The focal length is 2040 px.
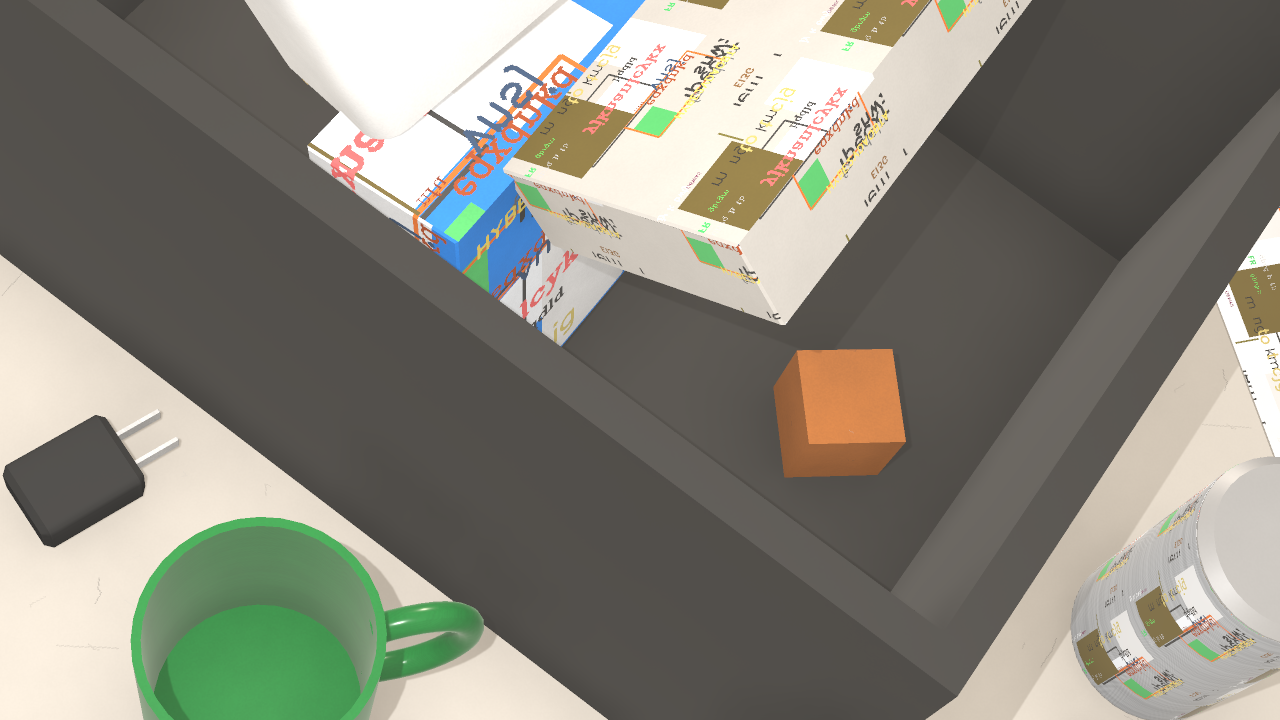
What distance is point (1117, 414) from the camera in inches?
22.53

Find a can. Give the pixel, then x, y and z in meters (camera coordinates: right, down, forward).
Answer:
[1189, 602], at (0.185, 0.082, 0.686)

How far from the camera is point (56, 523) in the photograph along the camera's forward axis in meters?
0.711

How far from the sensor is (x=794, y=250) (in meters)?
0.589

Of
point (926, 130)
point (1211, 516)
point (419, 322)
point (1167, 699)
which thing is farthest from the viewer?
point (1167, 699)

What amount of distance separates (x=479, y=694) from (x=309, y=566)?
9.4 centimetres

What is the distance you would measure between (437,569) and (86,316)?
0.164m

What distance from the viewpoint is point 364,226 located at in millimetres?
553

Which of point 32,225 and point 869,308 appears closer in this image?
point 32,225

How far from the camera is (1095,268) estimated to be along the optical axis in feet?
2.770

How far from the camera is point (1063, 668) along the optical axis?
2.550 feet

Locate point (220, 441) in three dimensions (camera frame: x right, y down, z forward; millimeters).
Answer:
(-155, 30, 752)

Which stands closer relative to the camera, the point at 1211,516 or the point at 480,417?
the point at 480,417

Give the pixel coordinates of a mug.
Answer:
(278,628)

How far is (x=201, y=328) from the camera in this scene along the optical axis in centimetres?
68.4

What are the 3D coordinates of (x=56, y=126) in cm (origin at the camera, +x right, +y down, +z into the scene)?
(-17.8, -7.1, 62.2)

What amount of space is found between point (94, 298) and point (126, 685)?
0.139 meters

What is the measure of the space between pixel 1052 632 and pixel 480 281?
276mm

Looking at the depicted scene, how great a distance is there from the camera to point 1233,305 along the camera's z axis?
166.2 cm
